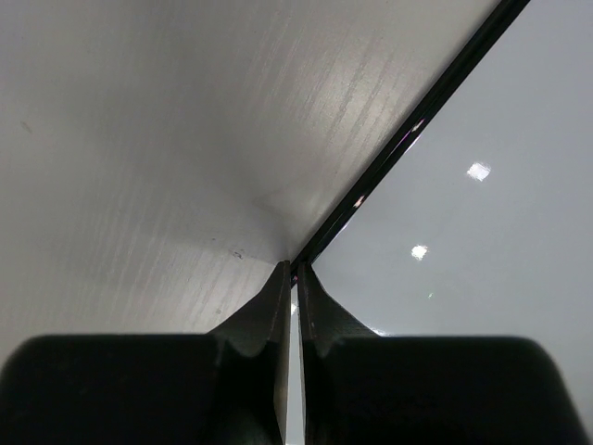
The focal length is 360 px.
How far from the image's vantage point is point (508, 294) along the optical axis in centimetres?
17.9

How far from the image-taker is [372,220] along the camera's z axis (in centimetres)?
14.7

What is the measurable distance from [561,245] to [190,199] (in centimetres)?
16.5

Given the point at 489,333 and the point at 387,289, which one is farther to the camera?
the point at 489,333

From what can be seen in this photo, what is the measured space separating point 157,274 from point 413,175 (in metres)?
0.110

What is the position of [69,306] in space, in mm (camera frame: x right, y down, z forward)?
(-99, 34, 155)

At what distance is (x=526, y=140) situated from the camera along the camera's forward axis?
135 millimetres

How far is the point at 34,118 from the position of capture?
115mm

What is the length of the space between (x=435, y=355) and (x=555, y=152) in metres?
0.143

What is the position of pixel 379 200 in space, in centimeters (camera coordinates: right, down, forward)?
(3.2, -1.1, 14.3)

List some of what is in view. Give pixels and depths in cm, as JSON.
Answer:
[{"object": "board", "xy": [481, 231], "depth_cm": 15.6}]

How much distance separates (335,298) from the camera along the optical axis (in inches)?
6.63

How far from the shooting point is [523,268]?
171mm

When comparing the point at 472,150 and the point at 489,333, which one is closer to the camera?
the point at 472,150

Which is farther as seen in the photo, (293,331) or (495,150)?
(293,331)

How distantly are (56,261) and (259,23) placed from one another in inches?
4.64

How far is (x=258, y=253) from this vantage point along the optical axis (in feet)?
0.491

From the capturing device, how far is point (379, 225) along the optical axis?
0.149m
